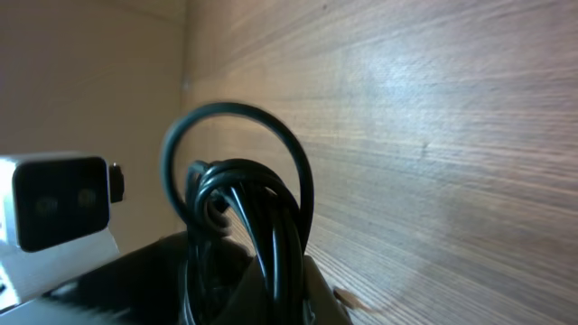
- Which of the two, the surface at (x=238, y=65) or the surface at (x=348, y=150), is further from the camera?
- The surface at (x=238, y=65)
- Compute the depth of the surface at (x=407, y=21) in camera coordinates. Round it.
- About 25 centimeters
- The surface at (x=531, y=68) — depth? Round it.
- About 18 centimeters
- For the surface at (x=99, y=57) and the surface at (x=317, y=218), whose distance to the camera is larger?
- The surface at (x=99, y=57)
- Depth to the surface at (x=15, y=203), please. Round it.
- About 13 centimeters
